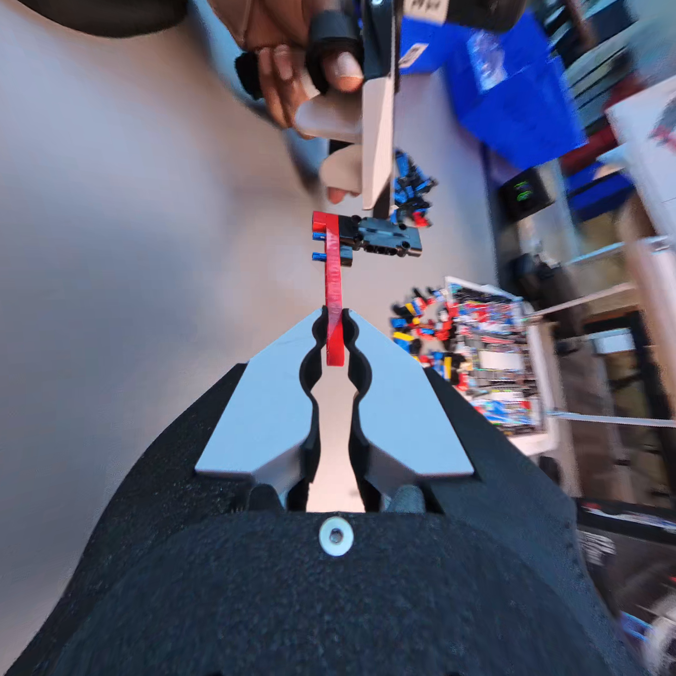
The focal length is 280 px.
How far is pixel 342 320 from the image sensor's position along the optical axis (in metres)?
0.135

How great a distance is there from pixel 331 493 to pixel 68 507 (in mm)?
139

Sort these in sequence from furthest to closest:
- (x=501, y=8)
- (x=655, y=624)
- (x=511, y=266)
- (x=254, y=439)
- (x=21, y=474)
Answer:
(x=511, y=266) > (x=655, y=624) > (x=501, y=8) > (x=21, y=474) > (x=254, y=439)

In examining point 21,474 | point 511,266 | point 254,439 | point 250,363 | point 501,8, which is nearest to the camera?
point 254,439

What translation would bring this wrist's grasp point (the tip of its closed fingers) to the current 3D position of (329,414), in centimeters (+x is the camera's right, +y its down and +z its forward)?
(-0.6, 7.1, 5.8)

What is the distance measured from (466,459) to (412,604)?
0.108 feet

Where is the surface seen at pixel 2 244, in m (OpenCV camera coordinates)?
(-0.155, -0.043, 0.131)

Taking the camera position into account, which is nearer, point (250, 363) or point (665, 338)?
point (250, 363)

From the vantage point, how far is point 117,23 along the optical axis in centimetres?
17.8

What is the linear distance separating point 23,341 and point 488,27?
33.2cm

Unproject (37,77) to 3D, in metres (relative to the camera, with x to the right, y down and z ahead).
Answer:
(-0.163, -0.141, 0.153)

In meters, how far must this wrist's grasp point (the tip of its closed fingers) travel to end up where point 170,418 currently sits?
0.107

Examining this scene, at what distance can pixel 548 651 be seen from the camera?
0.038 m

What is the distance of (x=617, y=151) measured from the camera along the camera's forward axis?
31.2 centimetres

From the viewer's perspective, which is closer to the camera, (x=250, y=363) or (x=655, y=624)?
(x=250, y=363)

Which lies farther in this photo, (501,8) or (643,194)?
(643,194)

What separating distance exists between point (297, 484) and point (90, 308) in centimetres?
15.4

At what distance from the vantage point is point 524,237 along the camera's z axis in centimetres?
54.7

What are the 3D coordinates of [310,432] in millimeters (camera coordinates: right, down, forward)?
(-7, 24, 72)

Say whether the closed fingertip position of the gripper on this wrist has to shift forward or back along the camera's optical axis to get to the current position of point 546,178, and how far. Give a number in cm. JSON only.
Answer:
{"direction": "forward", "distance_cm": 33.8}

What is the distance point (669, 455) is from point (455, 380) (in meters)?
1.590

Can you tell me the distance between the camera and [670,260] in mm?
252

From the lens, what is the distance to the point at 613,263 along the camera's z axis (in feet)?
12.456

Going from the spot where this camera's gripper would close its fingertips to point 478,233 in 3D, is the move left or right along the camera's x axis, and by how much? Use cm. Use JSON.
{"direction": "right", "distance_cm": 21.3}

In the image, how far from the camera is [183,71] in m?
0.205

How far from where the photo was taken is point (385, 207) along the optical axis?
0.217 metres

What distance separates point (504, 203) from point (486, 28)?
38.7cm
